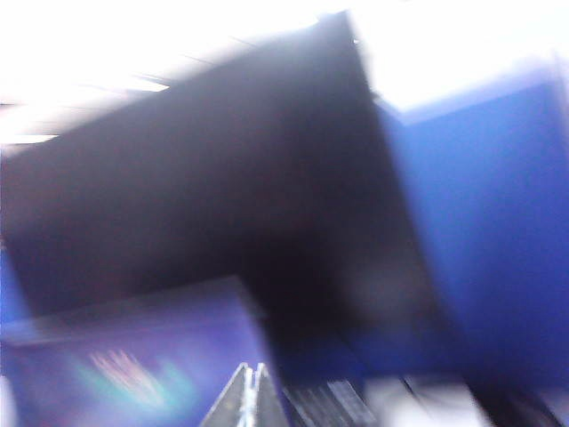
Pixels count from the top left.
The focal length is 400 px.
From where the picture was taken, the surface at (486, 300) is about 508 millimeters away.
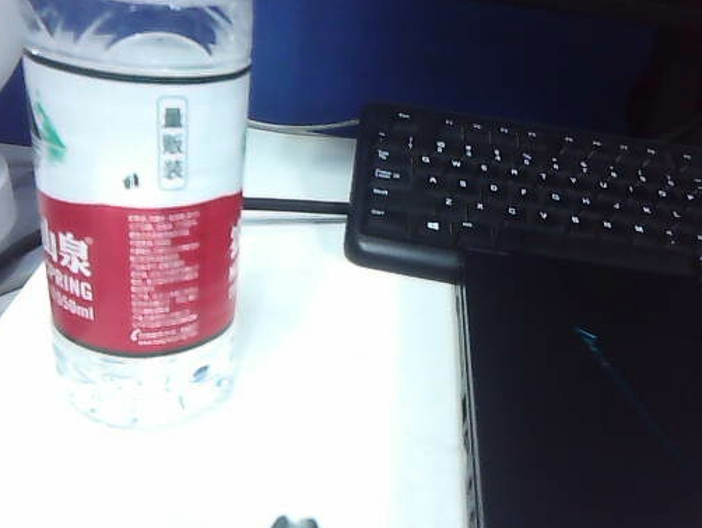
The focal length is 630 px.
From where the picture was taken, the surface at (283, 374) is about 267 millimeters away.
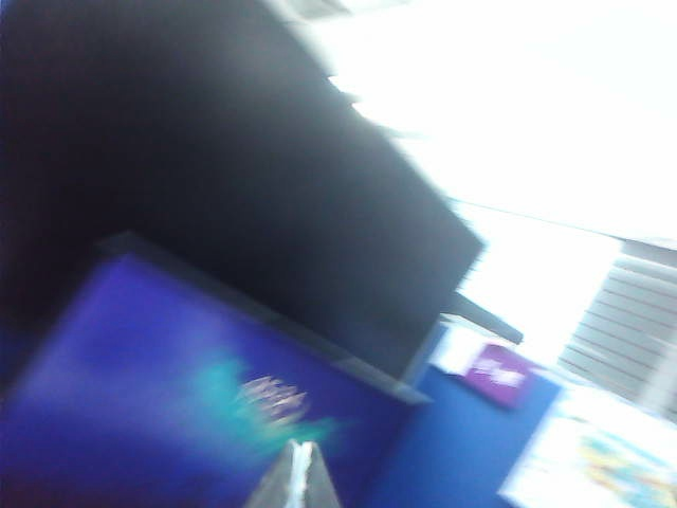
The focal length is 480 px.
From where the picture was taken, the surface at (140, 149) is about 413 millimeters away.
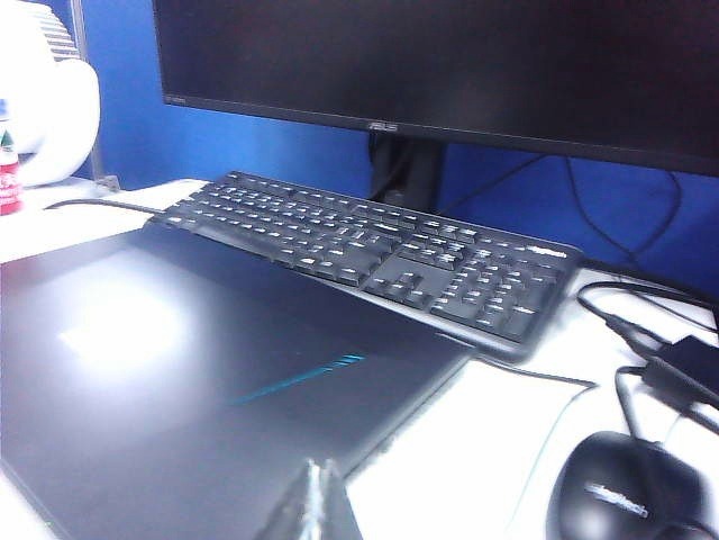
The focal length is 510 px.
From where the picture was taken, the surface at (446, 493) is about 256 millimeters away.
